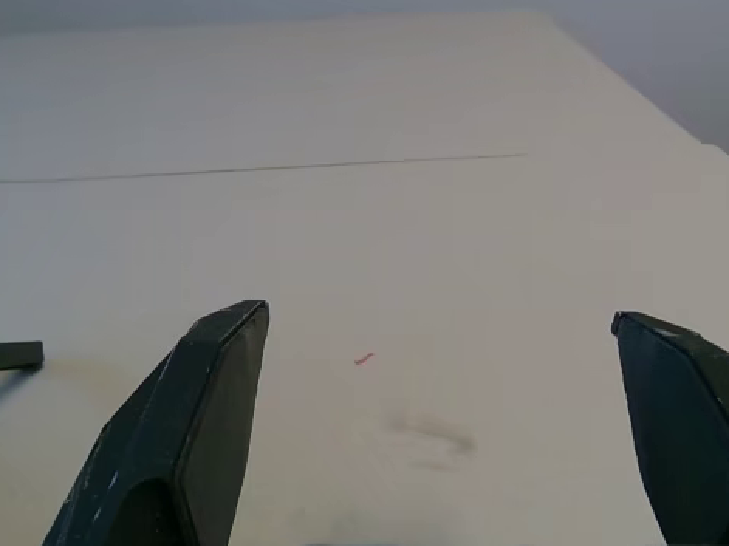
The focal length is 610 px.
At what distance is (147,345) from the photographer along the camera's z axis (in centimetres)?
25.2

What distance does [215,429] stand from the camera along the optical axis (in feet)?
0.297

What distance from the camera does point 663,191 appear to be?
1.089ft

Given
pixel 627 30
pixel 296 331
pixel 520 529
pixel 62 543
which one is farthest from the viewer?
pixel 627 30

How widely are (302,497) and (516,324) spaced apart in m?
0.114

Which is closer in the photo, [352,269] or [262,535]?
[262,535]

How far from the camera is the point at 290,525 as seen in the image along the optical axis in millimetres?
184

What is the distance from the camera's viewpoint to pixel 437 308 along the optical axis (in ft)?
0.871

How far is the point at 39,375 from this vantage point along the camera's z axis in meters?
0.242

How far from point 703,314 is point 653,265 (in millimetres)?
39

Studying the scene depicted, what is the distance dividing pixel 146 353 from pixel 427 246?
14.1 centimetres

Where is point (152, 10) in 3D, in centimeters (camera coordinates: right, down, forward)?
(-25.8, -32.1, 75.9)

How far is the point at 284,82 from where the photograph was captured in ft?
1.827

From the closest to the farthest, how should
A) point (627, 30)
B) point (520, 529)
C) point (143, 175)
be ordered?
point (520, 529)
point (143, 175)
point (627, 30)

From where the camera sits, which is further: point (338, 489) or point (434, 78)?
point (434, 78)

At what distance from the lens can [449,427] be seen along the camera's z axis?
21.0 centimetres

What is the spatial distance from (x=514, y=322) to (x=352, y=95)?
321mm

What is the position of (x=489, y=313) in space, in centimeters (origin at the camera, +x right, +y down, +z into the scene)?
(5.4, 1.7, 25.9)

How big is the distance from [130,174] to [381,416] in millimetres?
269

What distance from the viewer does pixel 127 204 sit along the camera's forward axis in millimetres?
367

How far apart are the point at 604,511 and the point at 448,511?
0.046 metres

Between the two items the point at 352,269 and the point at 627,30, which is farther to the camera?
the point at 627,30

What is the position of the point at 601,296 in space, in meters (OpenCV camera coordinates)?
(0.103, 0.010, 0.260)
